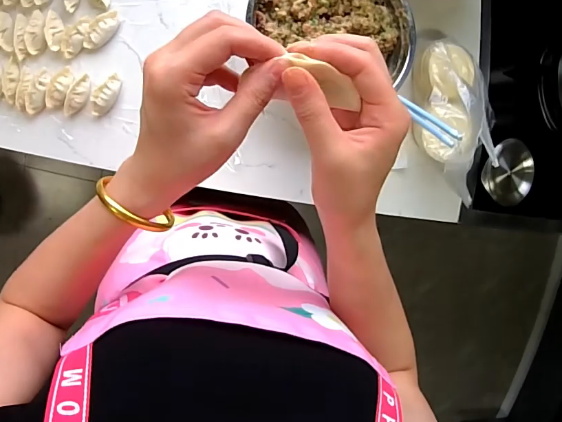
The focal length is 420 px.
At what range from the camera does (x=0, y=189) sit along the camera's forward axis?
1163 mm

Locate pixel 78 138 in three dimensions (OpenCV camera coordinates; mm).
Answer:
(-294, -99, 561)

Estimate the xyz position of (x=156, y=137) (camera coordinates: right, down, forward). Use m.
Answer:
(-0.072, -0.042, 0.236)

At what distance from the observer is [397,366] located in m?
0.37

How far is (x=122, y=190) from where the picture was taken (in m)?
0.27

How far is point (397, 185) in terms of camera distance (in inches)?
25.51

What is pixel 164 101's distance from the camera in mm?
218

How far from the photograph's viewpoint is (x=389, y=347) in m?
0.36

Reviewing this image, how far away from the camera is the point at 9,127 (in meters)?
0.53

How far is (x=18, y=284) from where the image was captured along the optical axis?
1.020 ft

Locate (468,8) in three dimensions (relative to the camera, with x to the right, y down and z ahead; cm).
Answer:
(33.4, -32.2, 61.1)

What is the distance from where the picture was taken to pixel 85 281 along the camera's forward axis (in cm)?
31.2
